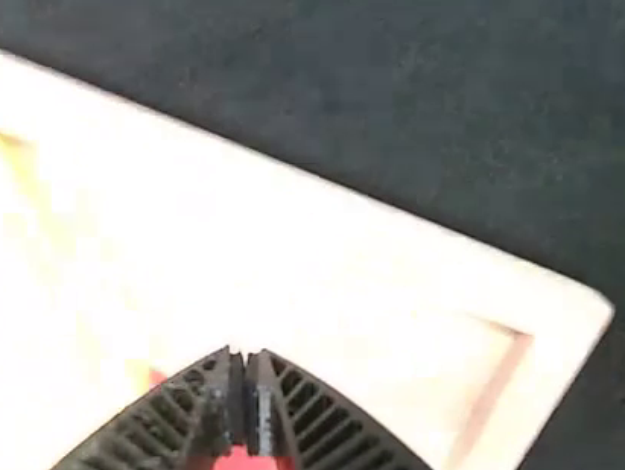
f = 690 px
the smooth square wooden tray seen at 554,324 distance to camera = 13.5 cm.
true distance the spot at 545,235 to the smooth square wooden tray seen at 554,324 = 1.8 cm.
lens-to-spot at 420,276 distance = 13.2 cm.
camera depth of the spot at 505,355 = 13.7 cm.
